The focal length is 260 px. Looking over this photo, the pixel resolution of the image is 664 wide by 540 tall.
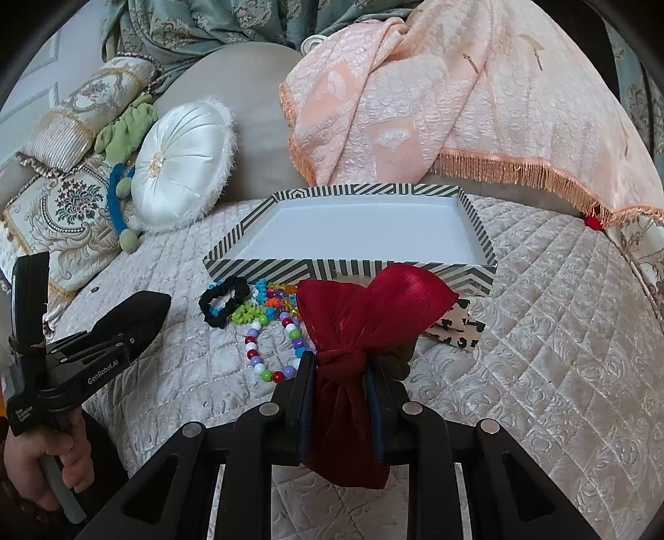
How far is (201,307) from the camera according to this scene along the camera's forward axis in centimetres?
24.5

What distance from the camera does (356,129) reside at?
43.4cm

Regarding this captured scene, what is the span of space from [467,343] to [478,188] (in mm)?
376

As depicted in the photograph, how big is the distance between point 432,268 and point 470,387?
0.353 feet

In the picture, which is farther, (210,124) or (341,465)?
(210,124)

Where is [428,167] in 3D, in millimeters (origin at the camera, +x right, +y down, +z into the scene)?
(173, -234, 405)

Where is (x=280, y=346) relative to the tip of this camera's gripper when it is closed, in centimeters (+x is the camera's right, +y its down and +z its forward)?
(-4.7, 0.7, 8.4)

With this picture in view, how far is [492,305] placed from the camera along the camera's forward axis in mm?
210

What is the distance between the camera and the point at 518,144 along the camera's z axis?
31.0cm

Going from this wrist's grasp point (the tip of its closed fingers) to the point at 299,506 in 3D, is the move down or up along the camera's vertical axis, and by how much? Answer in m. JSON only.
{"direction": "down", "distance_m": 0.085}

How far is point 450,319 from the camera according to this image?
0.544 feet

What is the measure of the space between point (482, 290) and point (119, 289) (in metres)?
0.580

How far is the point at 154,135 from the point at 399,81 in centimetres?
62.8

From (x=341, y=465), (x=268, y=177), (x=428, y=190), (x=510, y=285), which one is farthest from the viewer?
(x=268, y=177)

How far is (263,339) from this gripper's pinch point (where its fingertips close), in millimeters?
115

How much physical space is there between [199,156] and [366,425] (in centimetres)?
60.6

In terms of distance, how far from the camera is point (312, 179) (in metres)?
0.529

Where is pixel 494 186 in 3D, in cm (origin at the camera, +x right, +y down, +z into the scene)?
(30.6, -20.8, 38.8)

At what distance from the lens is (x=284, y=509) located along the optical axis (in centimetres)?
10.9

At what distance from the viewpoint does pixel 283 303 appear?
0.233 meters

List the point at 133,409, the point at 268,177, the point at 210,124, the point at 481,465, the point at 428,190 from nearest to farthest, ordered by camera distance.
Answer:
the point at 481,465 < the point at 133,409 < the point at 428,190 < the point at 210,124 < the point at 268,177

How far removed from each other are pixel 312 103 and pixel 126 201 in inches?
24.15

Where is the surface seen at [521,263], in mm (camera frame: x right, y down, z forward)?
(225, -39, 247)

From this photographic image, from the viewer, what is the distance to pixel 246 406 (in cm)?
17.1

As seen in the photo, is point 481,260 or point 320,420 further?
point 481,260

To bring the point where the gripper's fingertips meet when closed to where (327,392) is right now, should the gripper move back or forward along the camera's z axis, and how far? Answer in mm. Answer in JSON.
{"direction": "back", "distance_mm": 25}

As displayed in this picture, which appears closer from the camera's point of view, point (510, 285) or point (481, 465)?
point (481, 465)
